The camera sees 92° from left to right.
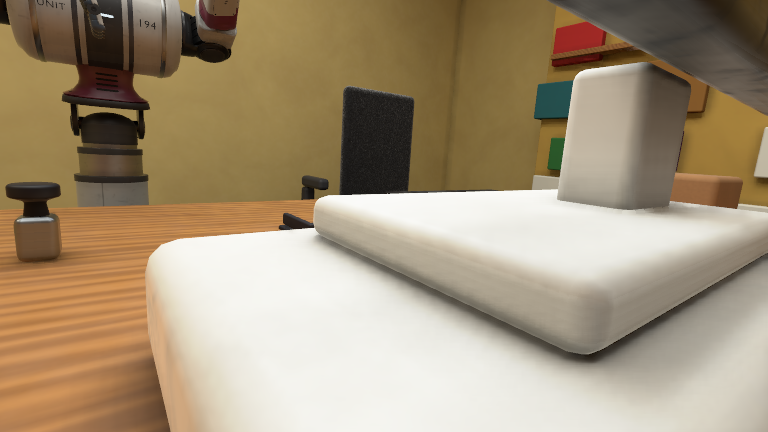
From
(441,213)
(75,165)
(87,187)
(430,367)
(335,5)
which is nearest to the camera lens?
(430,367)

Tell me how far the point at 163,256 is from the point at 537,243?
202 mm

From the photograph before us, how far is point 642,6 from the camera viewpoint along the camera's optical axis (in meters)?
0.181

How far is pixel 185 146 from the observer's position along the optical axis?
205.9 cm

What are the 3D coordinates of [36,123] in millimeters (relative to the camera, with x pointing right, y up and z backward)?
(-1572, 418, -1691)

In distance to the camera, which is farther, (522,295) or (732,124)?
(732,124)

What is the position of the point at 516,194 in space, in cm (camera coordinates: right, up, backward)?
(12.6, 2.0, -35.5)

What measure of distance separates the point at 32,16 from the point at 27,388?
907mm

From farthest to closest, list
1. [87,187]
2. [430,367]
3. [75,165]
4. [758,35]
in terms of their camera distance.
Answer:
[75,165] > [87,187] > [758,35] > [430,367]

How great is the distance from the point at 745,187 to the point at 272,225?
76.94 inches

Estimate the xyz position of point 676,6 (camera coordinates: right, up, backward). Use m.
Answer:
(0.142, 0.101, -0.181)

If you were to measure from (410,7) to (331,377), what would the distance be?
3.113 meters

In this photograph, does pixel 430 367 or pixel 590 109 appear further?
pixel 590 109

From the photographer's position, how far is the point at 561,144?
215.9cm

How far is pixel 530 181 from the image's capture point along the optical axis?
8.684 feet

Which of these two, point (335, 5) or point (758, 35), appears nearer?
point (758, 35)

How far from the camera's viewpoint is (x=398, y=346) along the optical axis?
0.125 m

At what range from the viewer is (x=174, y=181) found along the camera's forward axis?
6.750 ft

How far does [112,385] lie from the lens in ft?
0.713

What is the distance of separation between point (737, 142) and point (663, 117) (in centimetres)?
183.8

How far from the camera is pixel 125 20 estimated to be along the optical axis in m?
0.845

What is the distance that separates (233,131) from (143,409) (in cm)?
221.4

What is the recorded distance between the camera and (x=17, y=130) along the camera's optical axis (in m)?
1.659
